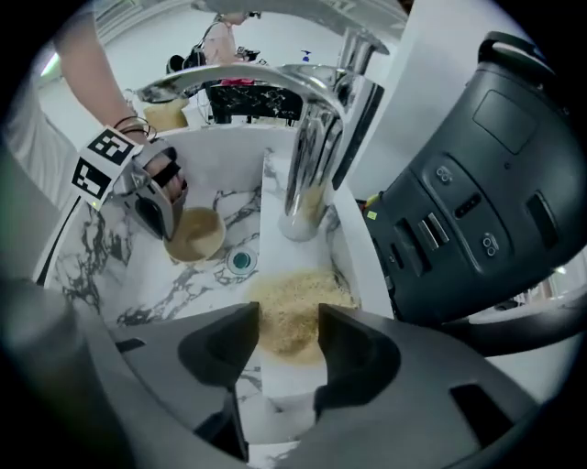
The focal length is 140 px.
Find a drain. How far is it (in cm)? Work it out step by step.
Position in the image: (241, 261)
Edges: (242, 247), (242, 274)
Apparent size = 274 - 247 = 27 px
Real size ≈ 5.7 cm
Depth = focal length × real size / apparent size = 140 × 5.7 / 27 = 29.6 cm
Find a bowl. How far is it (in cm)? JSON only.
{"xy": [200, 234], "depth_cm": 27.2}
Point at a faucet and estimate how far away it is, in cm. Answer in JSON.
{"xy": [328, 157], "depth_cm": 8.5}
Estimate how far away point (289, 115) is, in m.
0.540
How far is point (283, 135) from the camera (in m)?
0.241
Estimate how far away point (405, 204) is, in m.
0.399
